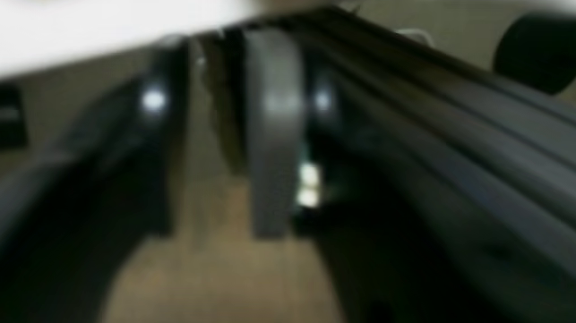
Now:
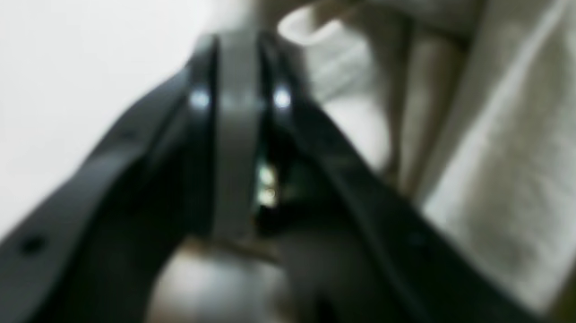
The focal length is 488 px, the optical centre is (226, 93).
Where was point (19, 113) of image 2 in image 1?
out of view
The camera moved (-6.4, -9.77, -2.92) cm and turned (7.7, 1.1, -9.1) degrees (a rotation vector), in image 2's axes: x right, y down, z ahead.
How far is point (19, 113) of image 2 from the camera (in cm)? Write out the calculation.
Same point in image 1: out of view, so can't triangulate
Depth by eye ≈ 11.0 cm
